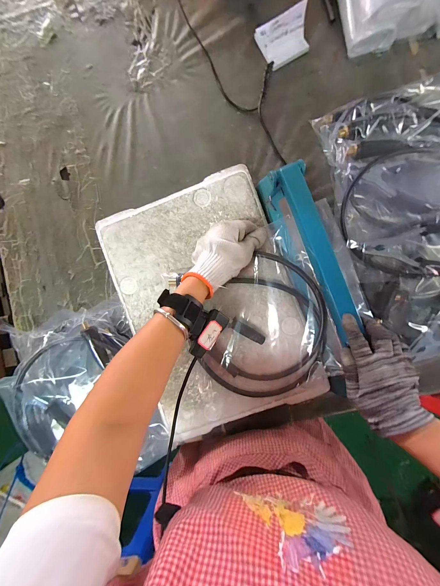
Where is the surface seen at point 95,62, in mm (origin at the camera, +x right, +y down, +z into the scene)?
(-249, -460, 470)

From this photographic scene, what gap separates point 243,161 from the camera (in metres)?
0.452

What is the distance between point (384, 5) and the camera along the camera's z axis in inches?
14.31

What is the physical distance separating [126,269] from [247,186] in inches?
9.80

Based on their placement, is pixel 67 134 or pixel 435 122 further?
pixel 67 134

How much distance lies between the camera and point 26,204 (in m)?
0.482

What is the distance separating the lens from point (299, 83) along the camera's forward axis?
1.459 feet

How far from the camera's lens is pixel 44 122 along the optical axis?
48.1 cm

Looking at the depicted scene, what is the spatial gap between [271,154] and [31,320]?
0.584 metres

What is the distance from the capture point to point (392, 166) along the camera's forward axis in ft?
1.259

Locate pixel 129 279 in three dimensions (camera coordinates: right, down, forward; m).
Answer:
(-0.156, -0.024, 0.410)

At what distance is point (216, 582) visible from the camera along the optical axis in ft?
0.546

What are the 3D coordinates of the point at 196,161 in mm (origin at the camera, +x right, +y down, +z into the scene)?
(-45, -256, 458)

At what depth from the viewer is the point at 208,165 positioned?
0.457 m

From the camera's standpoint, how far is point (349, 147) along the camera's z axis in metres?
0.395

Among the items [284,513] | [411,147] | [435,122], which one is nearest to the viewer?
[284,513]

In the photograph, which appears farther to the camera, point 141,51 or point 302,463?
point 141,51

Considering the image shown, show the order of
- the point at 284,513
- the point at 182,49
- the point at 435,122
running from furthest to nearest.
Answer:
the point at 182,49
the point at 435,122
the point at 284,513

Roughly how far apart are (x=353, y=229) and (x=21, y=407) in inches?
27.45

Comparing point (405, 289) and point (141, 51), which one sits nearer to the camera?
point (405, 289)

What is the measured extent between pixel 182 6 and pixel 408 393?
2.490 feet

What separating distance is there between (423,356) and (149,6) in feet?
2.719

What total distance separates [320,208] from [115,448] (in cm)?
40.0
